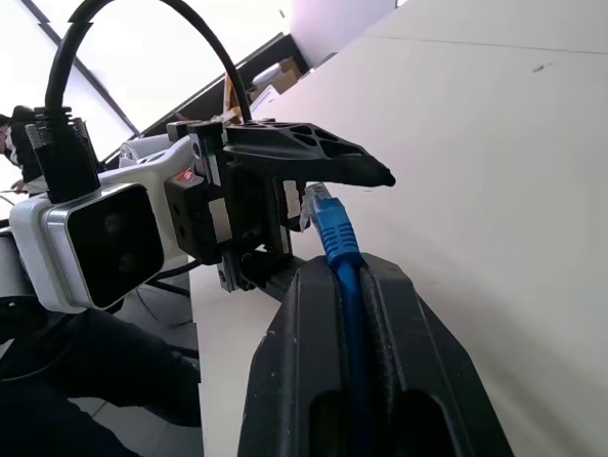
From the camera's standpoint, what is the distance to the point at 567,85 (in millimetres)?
292

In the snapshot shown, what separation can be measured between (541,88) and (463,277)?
0.587 ft

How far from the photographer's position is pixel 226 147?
0.17 m

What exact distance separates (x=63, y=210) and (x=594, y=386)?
0.21 m

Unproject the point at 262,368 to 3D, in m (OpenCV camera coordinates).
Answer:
(-0.007, 0.022, 0.063)

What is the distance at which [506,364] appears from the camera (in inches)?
7.22

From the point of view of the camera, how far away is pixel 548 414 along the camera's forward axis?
0.16m

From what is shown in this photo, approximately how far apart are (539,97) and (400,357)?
309mm

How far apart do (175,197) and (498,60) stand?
1.102ft

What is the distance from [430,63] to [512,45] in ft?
0.30

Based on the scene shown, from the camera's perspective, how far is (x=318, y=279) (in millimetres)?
77

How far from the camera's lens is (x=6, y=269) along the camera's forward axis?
228 mm

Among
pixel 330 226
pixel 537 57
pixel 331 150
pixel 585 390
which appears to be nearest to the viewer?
pixel 330 226

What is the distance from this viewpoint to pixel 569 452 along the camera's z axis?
0.488 feet

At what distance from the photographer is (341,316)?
0.07 metres

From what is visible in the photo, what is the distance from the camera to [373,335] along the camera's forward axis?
6.9 centimetres

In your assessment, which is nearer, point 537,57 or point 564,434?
point 564,434

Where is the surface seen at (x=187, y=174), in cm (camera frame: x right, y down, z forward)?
(-5.3, -2.4, 18.3)

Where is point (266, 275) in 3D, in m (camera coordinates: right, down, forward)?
(-0.017, 0.022, 0.190)

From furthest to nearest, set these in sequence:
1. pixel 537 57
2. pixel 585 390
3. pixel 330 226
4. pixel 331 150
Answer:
pixel 537 57 > pixel 585 390 > pixel 331 150 > pixel 330 226

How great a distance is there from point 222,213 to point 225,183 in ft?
0.04

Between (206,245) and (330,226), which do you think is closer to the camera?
(330,226)
